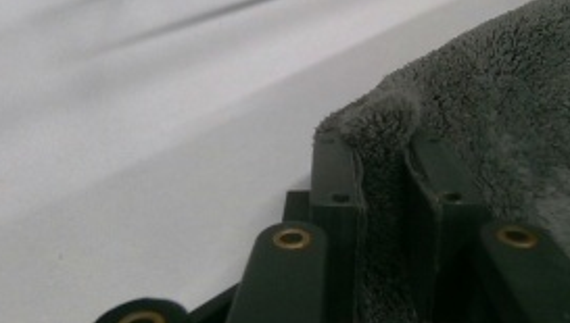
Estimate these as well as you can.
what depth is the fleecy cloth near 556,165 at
14 centimeters.
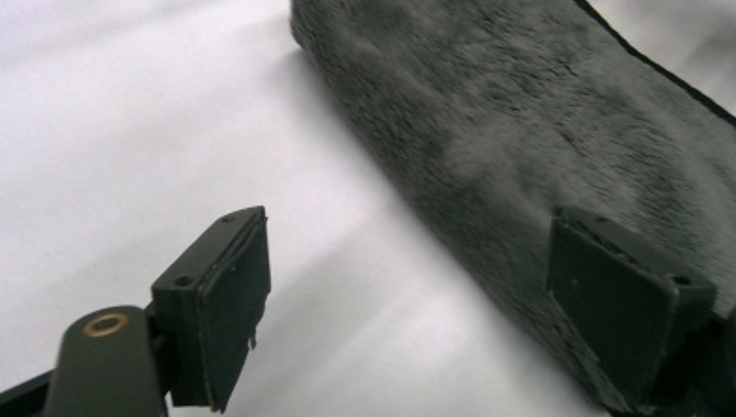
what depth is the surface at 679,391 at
7 centimeters.
